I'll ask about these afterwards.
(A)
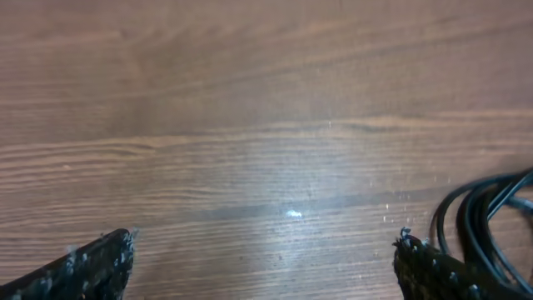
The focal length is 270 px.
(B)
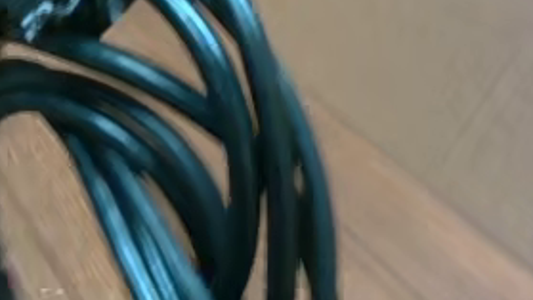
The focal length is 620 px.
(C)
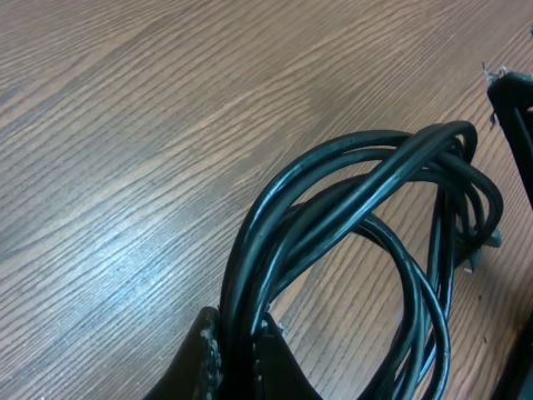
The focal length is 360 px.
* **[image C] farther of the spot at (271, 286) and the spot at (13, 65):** The spot at (13, 65).
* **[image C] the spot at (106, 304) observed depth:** 261 mm.
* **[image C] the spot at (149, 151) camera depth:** 315 mm.
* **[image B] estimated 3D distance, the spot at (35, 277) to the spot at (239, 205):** 375 mm.
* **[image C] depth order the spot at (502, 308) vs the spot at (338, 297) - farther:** The spot at (502, 308).
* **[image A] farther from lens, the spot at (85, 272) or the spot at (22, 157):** The spot at (22, 157).
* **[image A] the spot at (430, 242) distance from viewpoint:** 220 mm.
